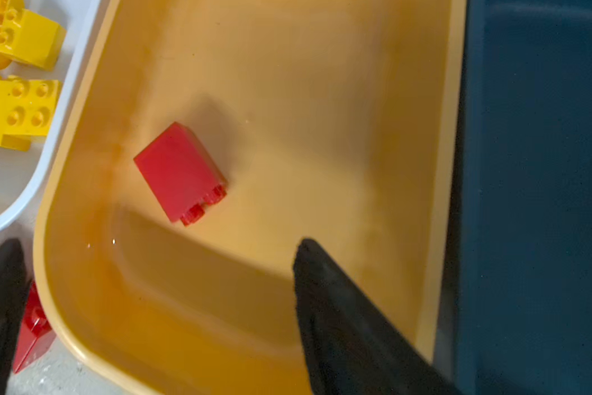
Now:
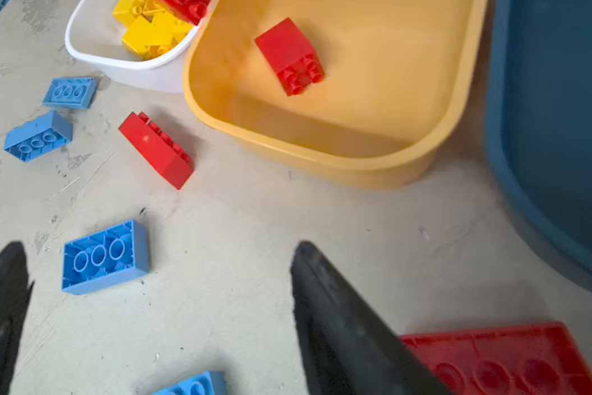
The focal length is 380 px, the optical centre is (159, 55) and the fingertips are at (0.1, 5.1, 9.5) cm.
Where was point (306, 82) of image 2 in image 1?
[206, 201]
